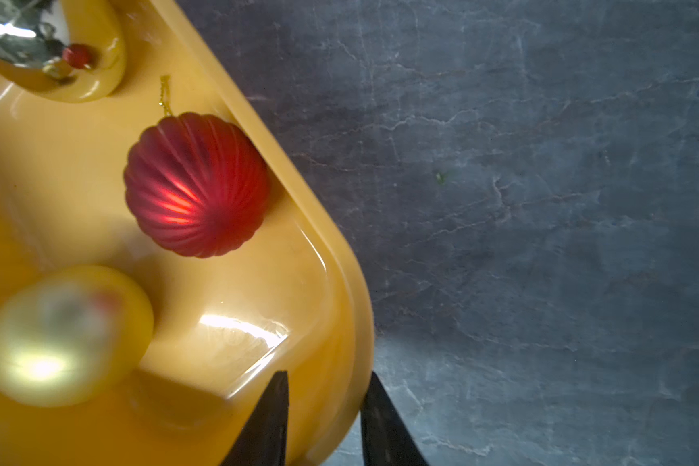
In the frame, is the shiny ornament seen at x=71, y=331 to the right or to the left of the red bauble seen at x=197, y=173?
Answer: left
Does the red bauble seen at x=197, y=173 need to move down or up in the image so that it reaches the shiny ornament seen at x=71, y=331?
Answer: down
